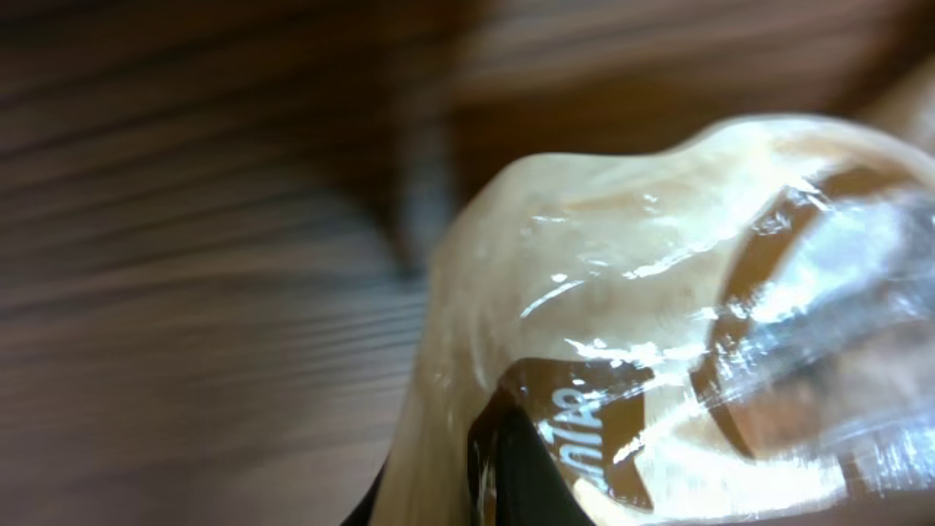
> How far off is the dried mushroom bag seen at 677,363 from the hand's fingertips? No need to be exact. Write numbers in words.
seven centimetres
